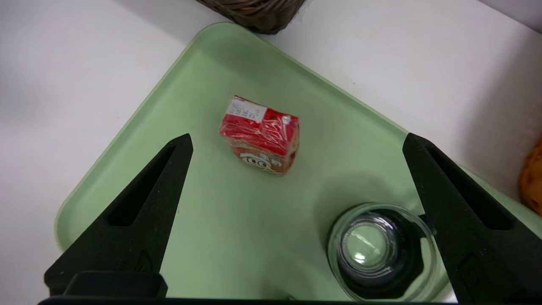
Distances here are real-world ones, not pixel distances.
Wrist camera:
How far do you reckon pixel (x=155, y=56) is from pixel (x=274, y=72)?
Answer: 126 millimeters
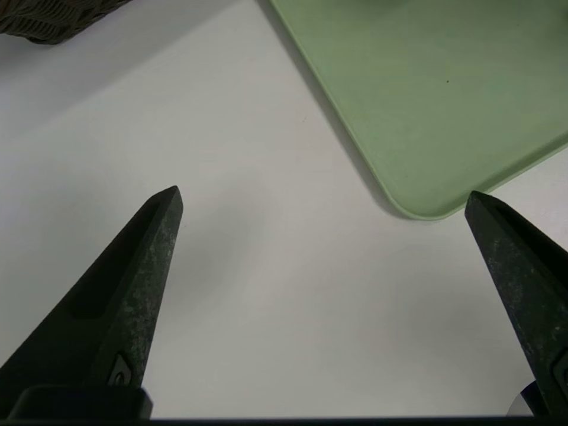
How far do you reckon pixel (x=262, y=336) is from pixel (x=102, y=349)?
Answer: 234 millimeters
